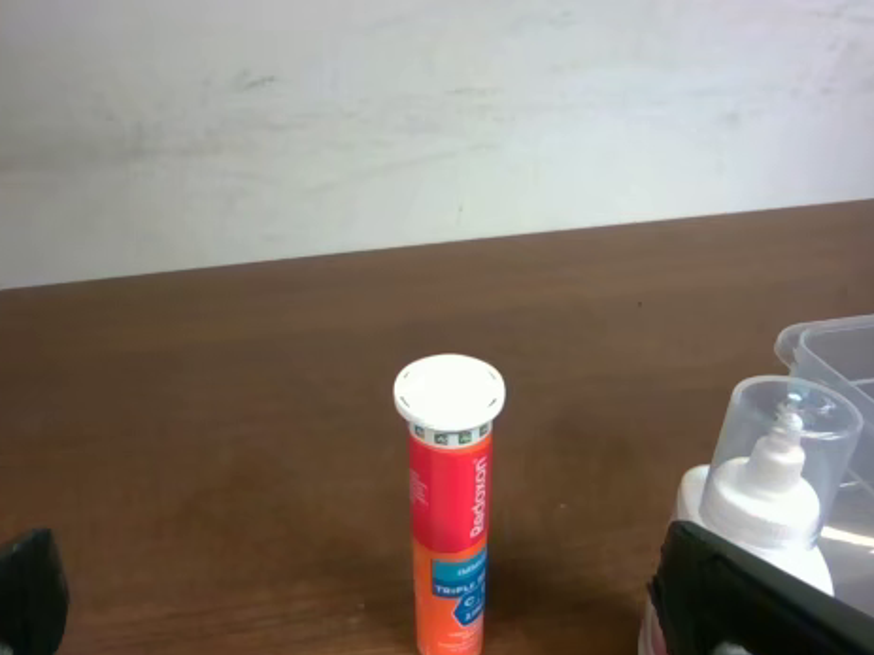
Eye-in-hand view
[request] Relative to the white bottle at (789,433), does the gripper go away from or toward it when sliding slightly left in the camera's view?
[reply] away from
[request] From the camera's view, which side of the white bottle at (789,433), right or left, is nearer to the gripper?
[reply] left
